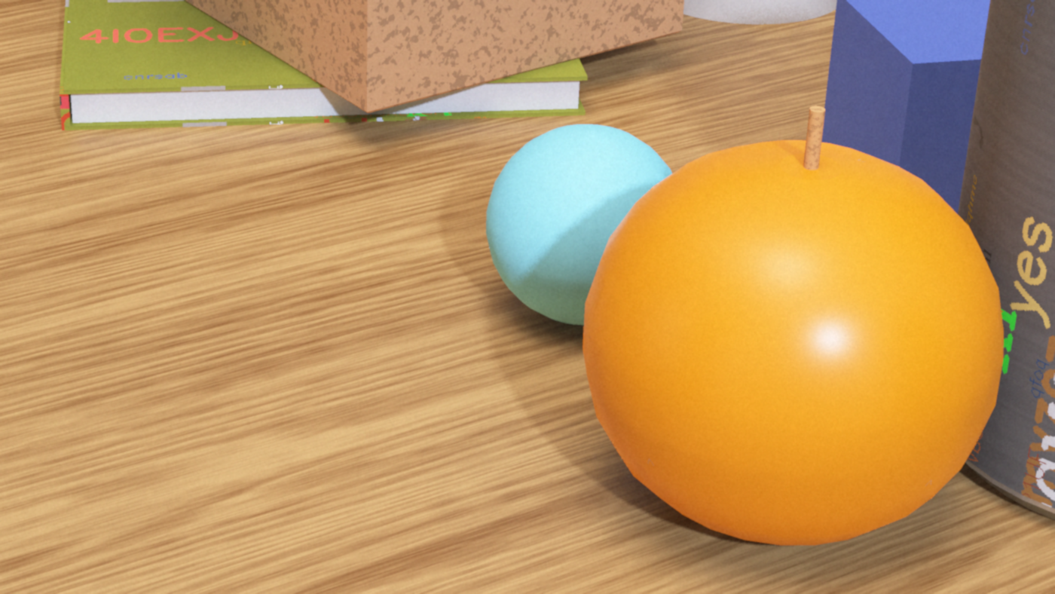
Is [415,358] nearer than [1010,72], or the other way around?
[1010,72]

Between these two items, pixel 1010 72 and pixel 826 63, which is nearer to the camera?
pixel 1010 72

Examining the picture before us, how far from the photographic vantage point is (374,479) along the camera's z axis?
15.02 inches

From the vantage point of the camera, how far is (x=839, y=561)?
36.5 centimetres

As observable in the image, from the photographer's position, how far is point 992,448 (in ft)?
1.242

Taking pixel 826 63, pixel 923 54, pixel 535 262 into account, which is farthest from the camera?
pixel 826 63

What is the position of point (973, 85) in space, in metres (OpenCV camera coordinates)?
(0.095, -0.045, 0.457)

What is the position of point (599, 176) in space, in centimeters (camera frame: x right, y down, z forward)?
(1.4, -2.3, 41.1)

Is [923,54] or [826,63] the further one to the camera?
[826,63]

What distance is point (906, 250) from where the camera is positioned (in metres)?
0.337

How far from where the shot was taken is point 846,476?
337 millimetres

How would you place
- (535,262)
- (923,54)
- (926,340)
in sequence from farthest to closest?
(923,54) → (535,262) → (926,340)

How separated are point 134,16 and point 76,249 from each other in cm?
10.8

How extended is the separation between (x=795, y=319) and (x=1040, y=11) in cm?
6.6

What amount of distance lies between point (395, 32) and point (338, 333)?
0.093m

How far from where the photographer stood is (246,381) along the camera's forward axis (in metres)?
0.409

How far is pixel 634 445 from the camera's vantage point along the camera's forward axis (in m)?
0.351

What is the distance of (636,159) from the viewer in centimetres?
41.6

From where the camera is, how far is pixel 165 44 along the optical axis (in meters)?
0.527

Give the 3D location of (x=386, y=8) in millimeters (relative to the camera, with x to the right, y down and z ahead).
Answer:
(-32, -65, 486)

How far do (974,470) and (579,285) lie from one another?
82 mm

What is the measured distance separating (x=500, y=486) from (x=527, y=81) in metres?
0.162
